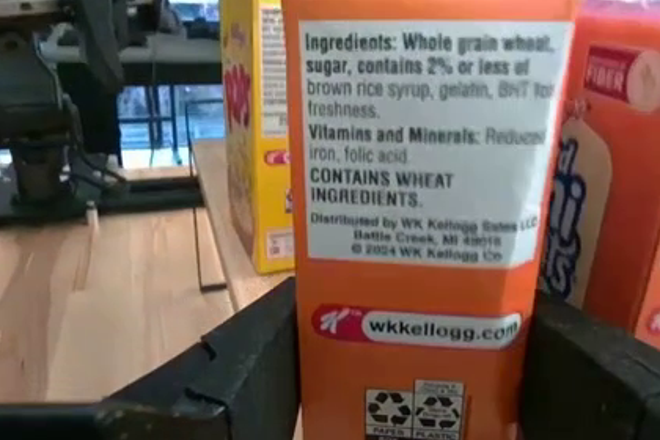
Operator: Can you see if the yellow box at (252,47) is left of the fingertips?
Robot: Yes.
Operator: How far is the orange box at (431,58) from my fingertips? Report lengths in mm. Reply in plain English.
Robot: The Euclidean distance from the gripper fingertips to the orange box at (431,58) is 56 millimetres.
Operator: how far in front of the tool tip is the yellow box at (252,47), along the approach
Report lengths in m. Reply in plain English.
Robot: The along-axis distance from the fingertips to the yellow box at (252,47) works out to 0.108 metres.
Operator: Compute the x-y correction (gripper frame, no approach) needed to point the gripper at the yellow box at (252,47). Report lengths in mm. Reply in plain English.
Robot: To line the gripper up with the yellow box at (252,47) in its own frame, it should move 51 millimetres left and 44 millimetres up.
